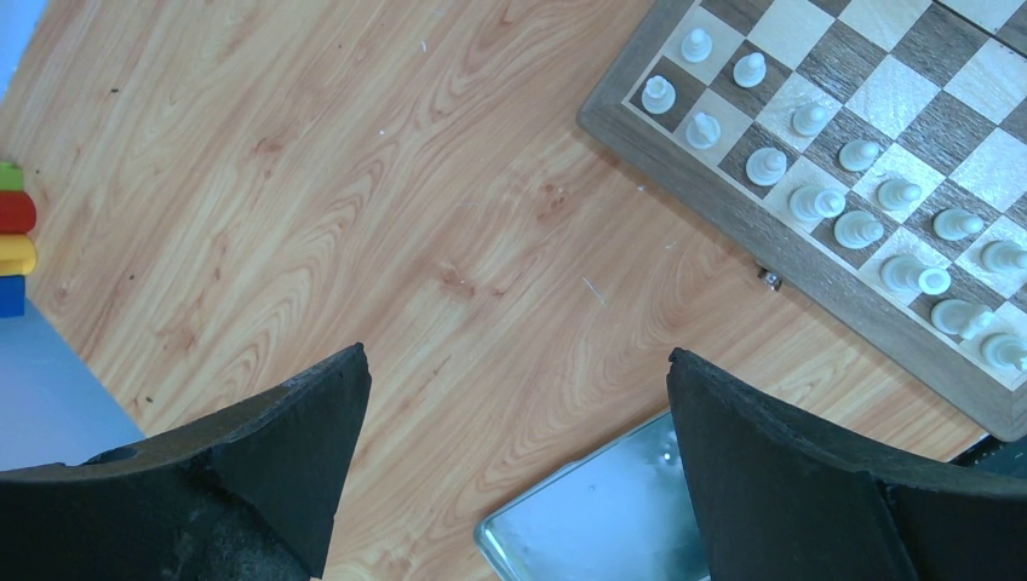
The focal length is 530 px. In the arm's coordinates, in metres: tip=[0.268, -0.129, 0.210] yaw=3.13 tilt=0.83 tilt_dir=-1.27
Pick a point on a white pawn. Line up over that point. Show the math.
White pawn: pixel (957, 223)
Spot straight below the gripper: (614, 292)
Offset right in the image ≈ 0.168 m
Offset up in the image ≈ 0.045 m
Image right, in the arm's axes = (cos(yaw), sin(yaw)) = (cos(3.13), sin(3.13)) = (-1.000, 0.012)
Image up, in the arm's axes = (-sin(yaw), cos(yaw)) = (-0.012, -1.000)
Move = offset right · image right + offset up · image up = 0.168 · (-1.000, 0.012) + 0.045 · (-0.012, -1.000) = (-0.169, -0.043) m
Target = tip + move = (0.268, -0.129) + (-0.169, -0.043) = (0.099, -0.172) m
Distance to move = √((-0.169)² + (-0.043)²) = 0.174 m
Lined up already (within 0.02 m)? 0.174 ≥ 0.02, so no
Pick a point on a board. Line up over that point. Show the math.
Board: pixel (911, 69)
Spot straight below the gripper: (614, 292)
Offset right in the image ≈ 0.146 m
Offset up in the image ≈ 0.121 m
Image right, in the arm's axes = (cos(yaw), sin(yaw)) = (cos(3.13), sin(3.13)) = (-1.000, 0.012)
Image up, in the arm's axes = (-sin(yaw), cos(yaw)) = (-0.012, -1.000)
Move = offset right · image right + offset up · image up = 0.146 · (-1.000, 0.012) + 0.121 · (-0.012, -1.000) = (-0.147, -0.119) m
Target = tip + move = (0.268, -0.129) + (-0.147, -0.119) = (0.121, -0.248) m
Distance to move = √((-0.147)² + (-0.119)²) = 0.189 m
Lined up already (within 0.02 m)? 0.189 ≥ 0.02, so no
